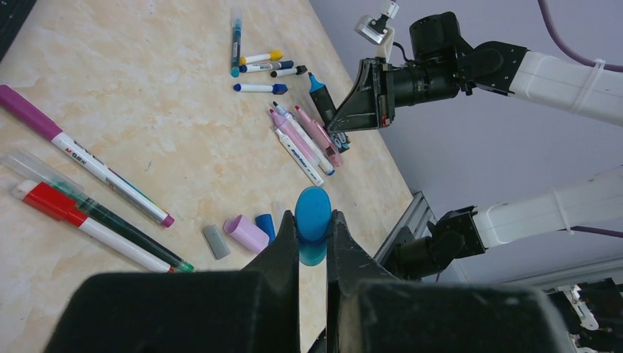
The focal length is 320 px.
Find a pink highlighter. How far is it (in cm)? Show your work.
Position in the image: (312, 126)
Edge pixels: (295, 106), (342, 164)
Size in the image = sqrt((342 - 295)**2 + (164 - 106)**2) = 75 px
Physical size ~ 11.7 cm
Distance = focal length * physical size / size in the image = 320 * 11.7 / 75 = 49.9 cm
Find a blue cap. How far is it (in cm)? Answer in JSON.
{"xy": [264, 218], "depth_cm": 33.8}
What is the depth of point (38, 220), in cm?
19.8
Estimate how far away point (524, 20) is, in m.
0.64
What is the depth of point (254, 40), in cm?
49.4
